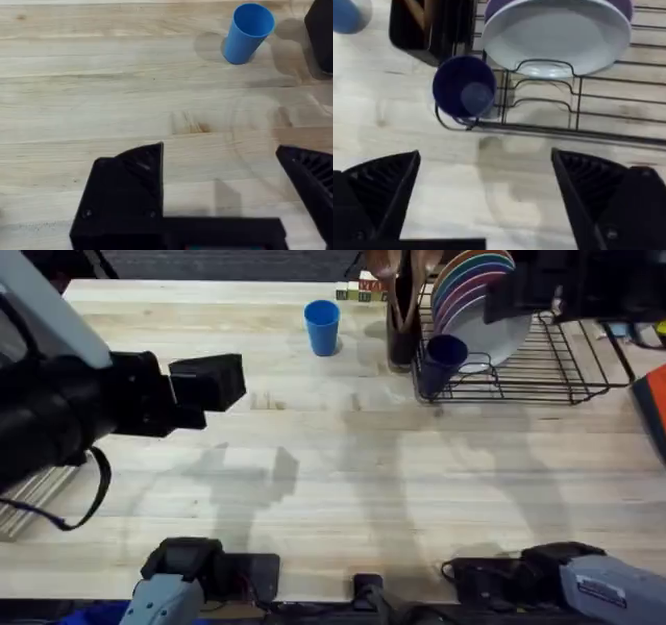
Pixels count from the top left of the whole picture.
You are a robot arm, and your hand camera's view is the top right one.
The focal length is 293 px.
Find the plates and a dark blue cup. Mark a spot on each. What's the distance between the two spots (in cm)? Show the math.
Plates: at (556, 30), depth ≈ 36.6 cm
Dark blue cup: at (464, 88), depth ≈ 43.9 cm
Difference across the image ≈ 13.4 cm
Depth difference = 43.9 - 36.6 = 7.3 cm
Total distance = sqrt(difference across the image^2 + depth difference^2) = sqrt(13.4^2 + 7.3^2) = 15.3 cm
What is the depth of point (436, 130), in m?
0.47
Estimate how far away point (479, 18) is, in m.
0.45
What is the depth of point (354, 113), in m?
0.48
